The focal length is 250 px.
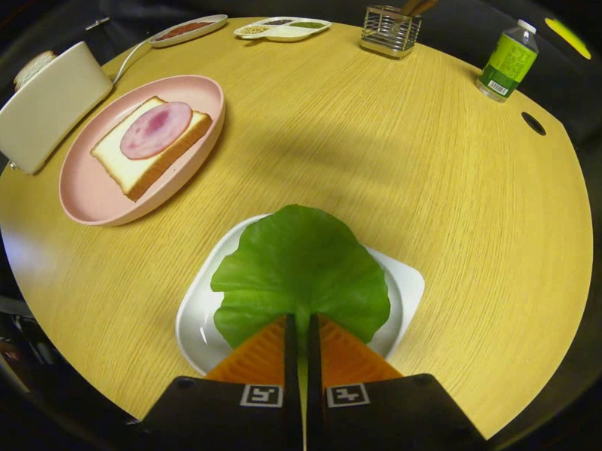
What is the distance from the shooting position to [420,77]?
256mm

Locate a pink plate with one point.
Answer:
(92,199)

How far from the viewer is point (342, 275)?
0.498ft

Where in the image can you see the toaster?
(47, 109)

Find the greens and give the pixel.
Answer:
(299, 270)

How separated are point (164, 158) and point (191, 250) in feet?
0.315

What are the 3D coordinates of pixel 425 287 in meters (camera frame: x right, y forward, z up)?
(0.094, 0.166, -0.054)

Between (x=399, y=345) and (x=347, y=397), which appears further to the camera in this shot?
(x=399, y=345)

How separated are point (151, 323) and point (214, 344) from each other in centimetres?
6.2

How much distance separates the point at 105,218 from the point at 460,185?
337 millimetres

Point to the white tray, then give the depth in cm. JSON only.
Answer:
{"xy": [408, 285], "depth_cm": 16.1}

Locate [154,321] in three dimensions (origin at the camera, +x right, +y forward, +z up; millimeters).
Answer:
(-121, 163, -90)

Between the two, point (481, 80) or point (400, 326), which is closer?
point (400, 326)

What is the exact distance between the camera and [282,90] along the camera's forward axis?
0.244 meters

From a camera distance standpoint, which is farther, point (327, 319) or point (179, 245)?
point (179, 245)

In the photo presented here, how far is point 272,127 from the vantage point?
8.77 inches

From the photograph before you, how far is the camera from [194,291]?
0.165 m

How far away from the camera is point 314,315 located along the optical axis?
0.142 metres

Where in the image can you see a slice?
(34, 66)

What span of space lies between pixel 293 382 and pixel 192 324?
0.366 feet

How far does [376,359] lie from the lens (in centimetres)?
9.2

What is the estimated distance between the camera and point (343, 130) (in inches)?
8.57
